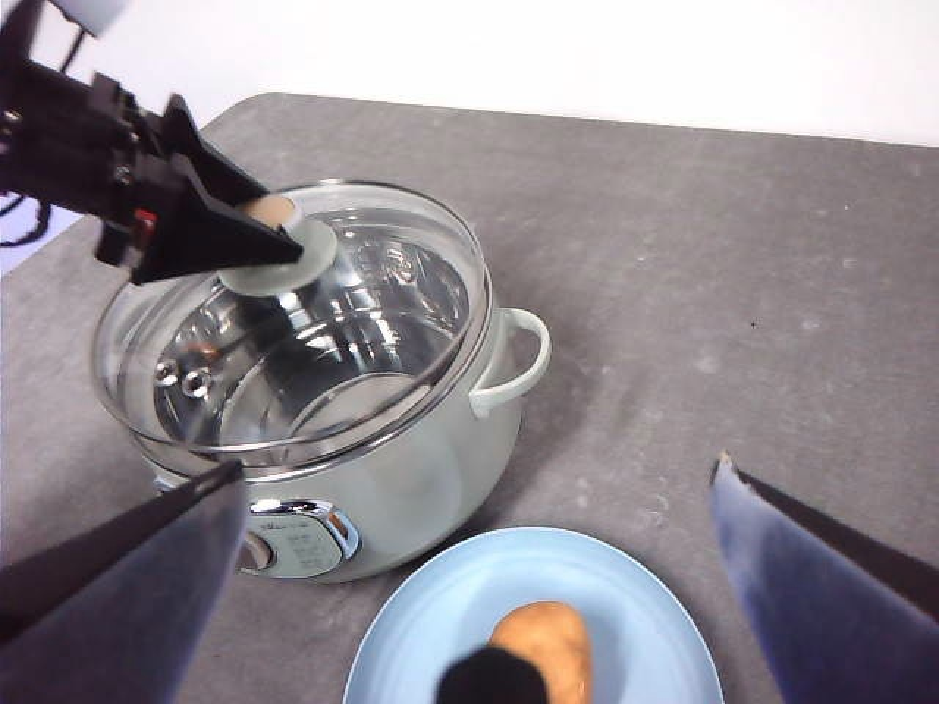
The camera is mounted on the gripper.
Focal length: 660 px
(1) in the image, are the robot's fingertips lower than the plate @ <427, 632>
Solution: No
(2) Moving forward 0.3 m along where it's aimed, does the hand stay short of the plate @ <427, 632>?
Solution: No
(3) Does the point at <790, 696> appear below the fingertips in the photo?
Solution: Yes
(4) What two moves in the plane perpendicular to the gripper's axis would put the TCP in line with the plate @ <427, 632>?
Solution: Left 0.03 m, down 0.23 m
